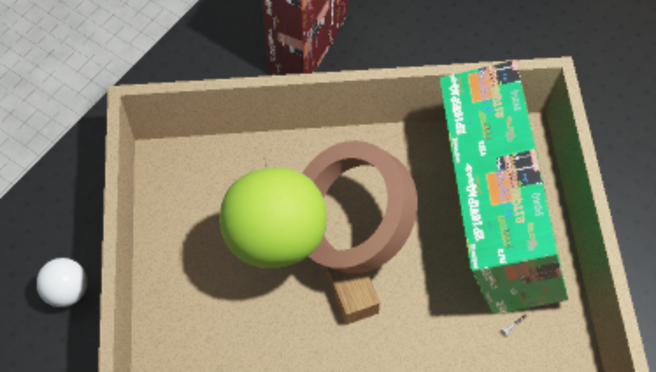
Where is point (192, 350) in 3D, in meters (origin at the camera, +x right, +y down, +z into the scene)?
(-0.110, 0.133, 0.794)

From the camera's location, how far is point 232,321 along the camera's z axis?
0.805 m

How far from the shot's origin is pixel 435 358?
0.790 meters

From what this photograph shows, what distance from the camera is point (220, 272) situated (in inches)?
32.54

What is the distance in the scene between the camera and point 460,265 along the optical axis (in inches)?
32.65

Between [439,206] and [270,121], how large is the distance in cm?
16.9

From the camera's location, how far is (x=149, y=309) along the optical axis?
81.1 cm

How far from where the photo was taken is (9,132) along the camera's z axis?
71.01 inches

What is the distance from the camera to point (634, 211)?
33.77 inches

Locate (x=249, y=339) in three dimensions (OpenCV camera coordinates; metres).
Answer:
(-0.064, 0.125, 0.798)

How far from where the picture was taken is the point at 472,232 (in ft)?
2.415

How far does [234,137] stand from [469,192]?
24.4 centimetres

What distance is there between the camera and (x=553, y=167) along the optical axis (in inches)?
34.48

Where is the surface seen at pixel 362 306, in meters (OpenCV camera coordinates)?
(0.028, 0.097, 0.786)
